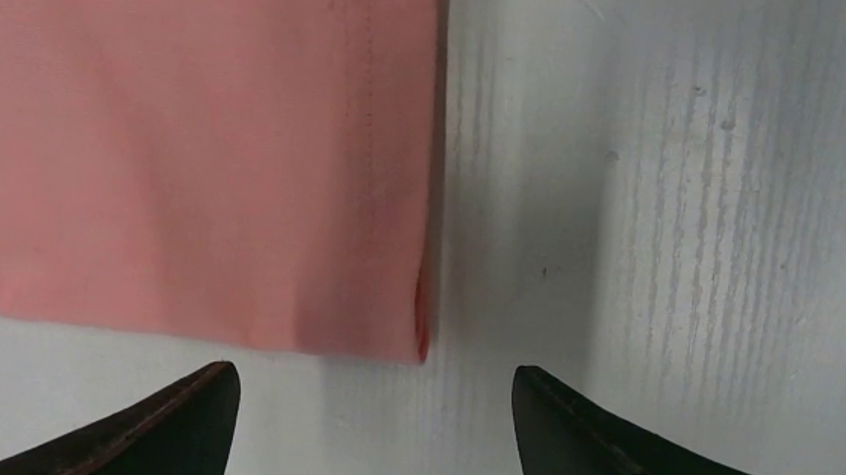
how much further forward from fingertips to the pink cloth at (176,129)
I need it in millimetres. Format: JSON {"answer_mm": 71}
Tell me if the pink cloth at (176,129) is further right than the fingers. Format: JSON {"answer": false}
